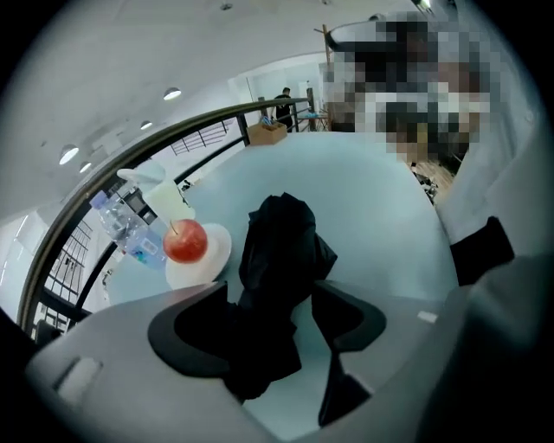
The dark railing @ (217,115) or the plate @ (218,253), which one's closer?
The plate, it seems.

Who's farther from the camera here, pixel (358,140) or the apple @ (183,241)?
I think pixel (358,140).

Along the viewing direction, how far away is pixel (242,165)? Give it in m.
Close to 0.549 m.

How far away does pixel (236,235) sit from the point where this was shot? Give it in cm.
27.5 cm from the camera.

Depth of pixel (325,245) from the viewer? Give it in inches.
I'd estimate 7.4 in.

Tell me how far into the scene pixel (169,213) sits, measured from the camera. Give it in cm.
Maybe 26.6 cm.

